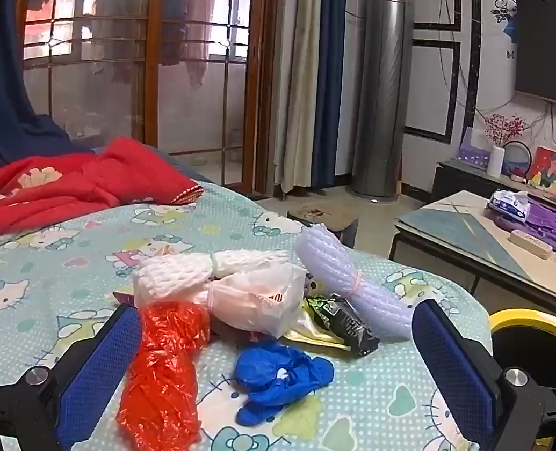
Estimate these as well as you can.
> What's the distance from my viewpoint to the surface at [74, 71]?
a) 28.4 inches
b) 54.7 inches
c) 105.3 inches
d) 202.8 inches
b
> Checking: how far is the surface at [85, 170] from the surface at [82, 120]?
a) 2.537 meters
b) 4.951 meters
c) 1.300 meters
c
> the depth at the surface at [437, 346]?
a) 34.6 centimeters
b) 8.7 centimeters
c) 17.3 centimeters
b
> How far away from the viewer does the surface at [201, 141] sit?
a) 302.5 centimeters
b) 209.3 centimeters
b
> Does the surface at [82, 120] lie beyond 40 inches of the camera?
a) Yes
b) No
a
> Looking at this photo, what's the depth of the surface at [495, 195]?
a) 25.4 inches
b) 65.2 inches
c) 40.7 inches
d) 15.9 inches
c
